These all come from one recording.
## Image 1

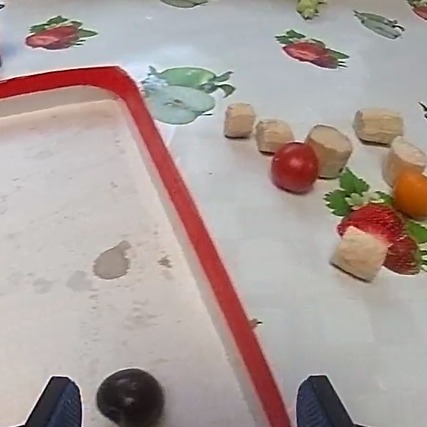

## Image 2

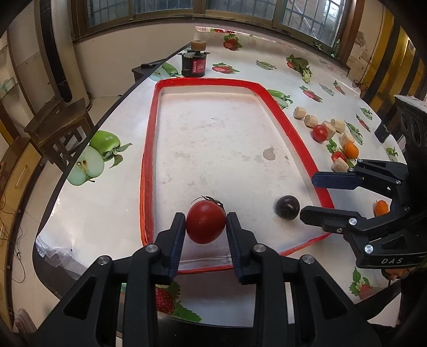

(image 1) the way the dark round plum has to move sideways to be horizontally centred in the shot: right.
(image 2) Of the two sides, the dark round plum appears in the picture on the right.
